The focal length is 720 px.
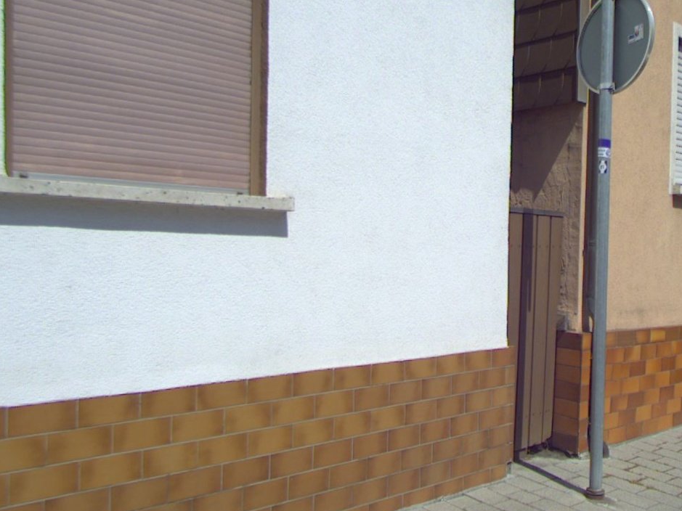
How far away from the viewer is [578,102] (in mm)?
5113

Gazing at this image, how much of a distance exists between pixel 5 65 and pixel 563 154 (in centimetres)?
374

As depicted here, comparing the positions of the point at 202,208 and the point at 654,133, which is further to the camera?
the point at 654,133

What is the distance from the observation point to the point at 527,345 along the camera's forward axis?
491 cm

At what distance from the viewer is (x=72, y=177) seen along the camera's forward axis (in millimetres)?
3349

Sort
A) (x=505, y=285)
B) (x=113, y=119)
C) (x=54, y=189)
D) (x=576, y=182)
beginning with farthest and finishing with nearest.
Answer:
(x=576, y=182) > (x=505, y=285) > (x=113, y=119) > (x=54, y=189)

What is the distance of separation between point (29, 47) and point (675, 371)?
518 centimetres

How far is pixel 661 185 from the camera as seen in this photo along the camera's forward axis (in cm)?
570

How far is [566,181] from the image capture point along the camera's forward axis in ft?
17.2

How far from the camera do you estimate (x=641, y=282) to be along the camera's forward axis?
5.57m

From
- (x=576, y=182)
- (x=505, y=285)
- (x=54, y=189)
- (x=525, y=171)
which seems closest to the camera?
(x=54, y=189)

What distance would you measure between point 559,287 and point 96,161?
3.33m

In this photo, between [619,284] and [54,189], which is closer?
[54,189]

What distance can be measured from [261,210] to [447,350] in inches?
55.9

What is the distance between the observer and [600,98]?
5.02 m

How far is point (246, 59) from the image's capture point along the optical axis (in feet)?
11.6

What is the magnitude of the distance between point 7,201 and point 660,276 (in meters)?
4.83

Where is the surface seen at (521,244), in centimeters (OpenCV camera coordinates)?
(125, -7, 486)

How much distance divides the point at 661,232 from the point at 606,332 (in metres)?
1.28

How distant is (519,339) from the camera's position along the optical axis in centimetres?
490

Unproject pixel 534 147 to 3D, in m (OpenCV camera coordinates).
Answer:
(1.51, -0.80, 5.45)

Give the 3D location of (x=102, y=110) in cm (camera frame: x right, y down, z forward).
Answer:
(-96, -57, 315)
